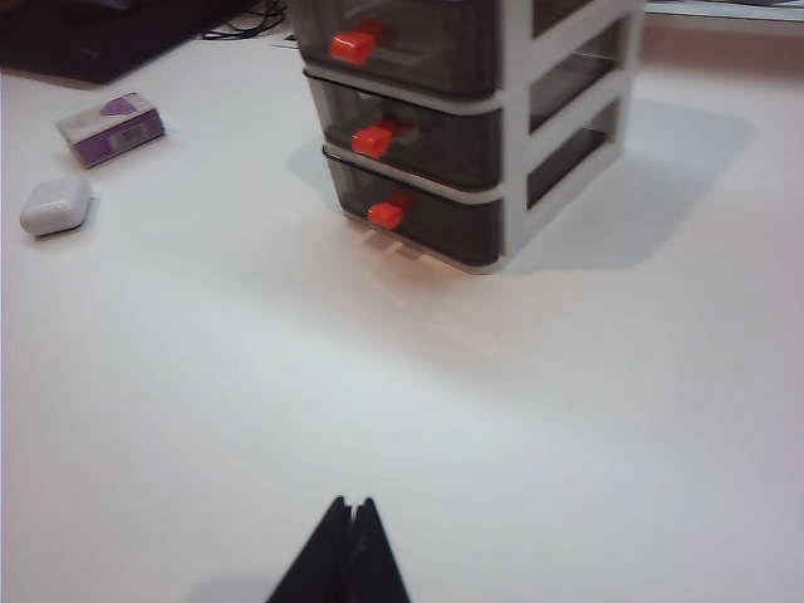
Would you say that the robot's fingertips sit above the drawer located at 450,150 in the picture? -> No
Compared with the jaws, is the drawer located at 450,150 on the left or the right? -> Right
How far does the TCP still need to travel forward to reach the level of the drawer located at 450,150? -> 20.9 centimeters
